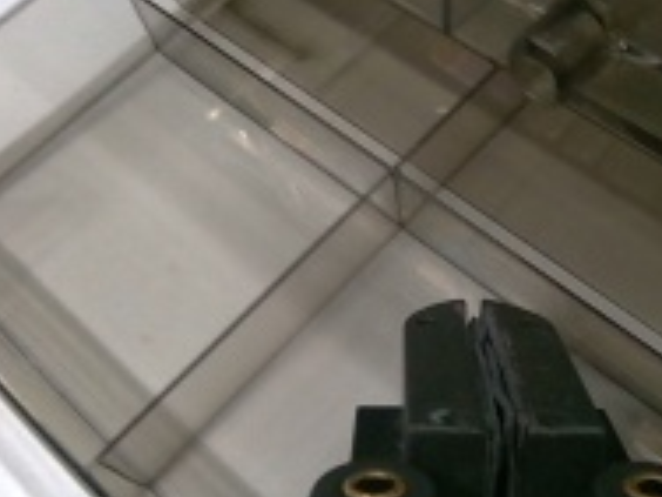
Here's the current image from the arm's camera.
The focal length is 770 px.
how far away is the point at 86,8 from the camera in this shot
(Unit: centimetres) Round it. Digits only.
16
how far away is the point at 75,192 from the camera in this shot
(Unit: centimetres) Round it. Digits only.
16
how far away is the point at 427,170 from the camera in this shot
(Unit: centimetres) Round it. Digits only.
15
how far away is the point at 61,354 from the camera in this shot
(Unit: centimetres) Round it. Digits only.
14
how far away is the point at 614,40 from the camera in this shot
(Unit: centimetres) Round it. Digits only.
9
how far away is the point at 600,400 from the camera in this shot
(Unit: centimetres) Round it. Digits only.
12
